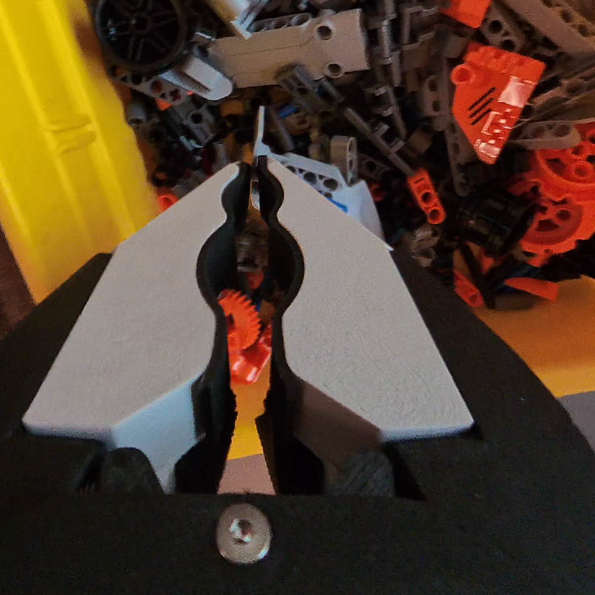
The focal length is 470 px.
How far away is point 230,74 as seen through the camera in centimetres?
17.1

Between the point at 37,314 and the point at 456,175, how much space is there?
0.164 m

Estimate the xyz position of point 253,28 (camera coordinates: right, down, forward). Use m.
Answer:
(-0.016, -0.096, 0.152)

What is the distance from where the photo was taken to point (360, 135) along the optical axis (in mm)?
184

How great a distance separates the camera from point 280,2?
0.485 feet

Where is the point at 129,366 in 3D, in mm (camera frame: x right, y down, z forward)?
(-26, 10, 74)

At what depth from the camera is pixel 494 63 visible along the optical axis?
154 mm

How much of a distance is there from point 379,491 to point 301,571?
14mm

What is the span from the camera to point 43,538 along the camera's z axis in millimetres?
54

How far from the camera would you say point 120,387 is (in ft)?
0.234

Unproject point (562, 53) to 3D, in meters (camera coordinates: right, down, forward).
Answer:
(0.093, -0.087, 0.161)

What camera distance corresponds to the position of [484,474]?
0.218 ft

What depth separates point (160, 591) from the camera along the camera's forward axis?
5.2 cm

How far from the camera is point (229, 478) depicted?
0.951ft
